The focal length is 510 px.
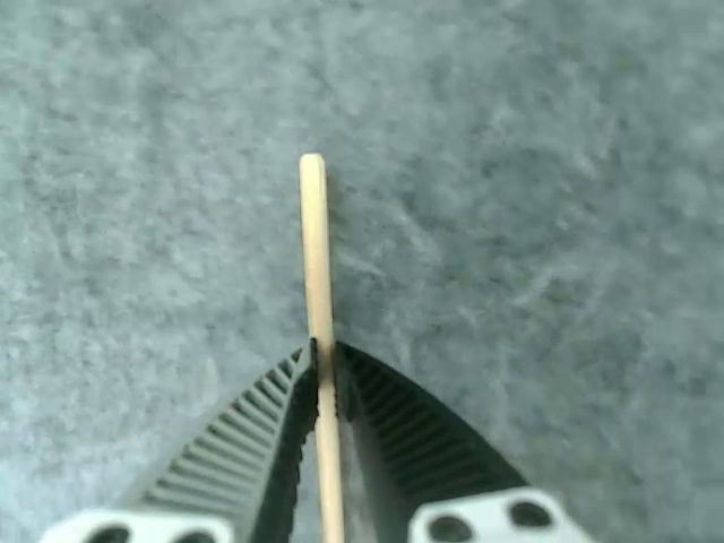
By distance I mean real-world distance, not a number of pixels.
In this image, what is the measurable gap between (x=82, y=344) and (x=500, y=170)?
109mm

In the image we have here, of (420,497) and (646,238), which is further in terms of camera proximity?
(646,238)

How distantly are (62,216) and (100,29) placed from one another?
4.2 centimetres

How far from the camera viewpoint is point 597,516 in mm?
146

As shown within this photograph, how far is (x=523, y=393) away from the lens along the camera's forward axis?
5.26 inches

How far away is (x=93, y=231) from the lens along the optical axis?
4.67 inches

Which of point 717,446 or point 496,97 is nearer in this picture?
point 496,97

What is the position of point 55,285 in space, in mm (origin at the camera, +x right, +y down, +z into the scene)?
(-72, 3, 122)

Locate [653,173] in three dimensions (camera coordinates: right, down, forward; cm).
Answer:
(6.8, -2.3, 11.9)

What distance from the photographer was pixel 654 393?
5.33 inches

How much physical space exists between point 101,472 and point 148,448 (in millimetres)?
15

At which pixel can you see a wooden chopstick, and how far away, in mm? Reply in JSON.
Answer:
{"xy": [317, 261], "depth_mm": 121}

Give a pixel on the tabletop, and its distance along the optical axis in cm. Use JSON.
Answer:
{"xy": [566, 171], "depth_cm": 11.8}

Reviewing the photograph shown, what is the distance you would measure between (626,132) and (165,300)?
0.375 feet

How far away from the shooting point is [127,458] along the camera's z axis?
13.5 cm

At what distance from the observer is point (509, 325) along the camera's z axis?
5.03 inches

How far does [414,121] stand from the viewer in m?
0.114

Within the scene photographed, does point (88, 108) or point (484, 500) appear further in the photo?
point (88, 108)

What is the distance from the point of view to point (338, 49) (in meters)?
0.110
